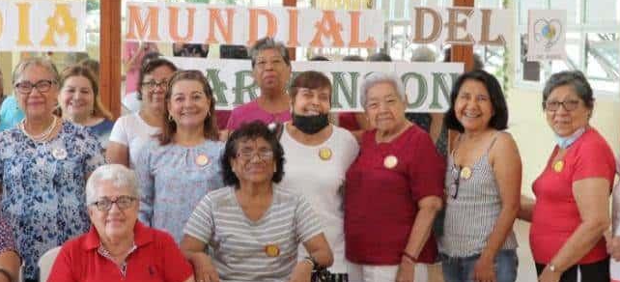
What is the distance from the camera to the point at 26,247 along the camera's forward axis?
338 centimetres

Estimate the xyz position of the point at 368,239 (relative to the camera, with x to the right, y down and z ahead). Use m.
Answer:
(0.20, 0.34, 3.58)

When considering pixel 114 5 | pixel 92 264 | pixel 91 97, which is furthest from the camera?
pixel 114 5

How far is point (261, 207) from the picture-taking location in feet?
11.0

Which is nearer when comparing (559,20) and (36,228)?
(36,228)

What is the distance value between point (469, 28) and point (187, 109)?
7.05 ft

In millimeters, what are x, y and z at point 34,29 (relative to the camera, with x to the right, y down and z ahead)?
(-1317, -533, 4889)

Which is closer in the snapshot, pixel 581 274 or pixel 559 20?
pixel 581 274

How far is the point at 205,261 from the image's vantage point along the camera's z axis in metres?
3.27

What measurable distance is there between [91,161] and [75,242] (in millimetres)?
378

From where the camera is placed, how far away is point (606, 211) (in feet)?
10.6

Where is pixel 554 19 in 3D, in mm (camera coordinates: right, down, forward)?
(1241, -614, 5205)

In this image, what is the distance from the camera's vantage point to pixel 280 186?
345 cm

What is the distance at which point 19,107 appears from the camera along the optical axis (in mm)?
3827

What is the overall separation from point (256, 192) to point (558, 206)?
0.99m

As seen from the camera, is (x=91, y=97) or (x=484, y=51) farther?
(x=484, y=51)

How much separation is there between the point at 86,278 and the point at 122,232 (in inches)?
7.1

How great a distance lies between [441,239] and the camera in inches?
144

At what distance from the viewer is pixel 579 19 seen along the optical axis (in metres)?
5.24

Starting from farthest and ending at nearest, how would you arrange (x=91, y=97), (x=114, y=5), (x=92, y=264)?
(x=114, y=5), (x=91, y=97), (x=92, y=264)

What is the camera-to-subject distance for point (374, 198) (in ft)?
11.7

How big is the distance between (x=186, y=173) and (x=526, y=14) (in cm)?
240

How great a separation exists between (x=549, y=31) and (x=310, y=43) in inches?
48.3
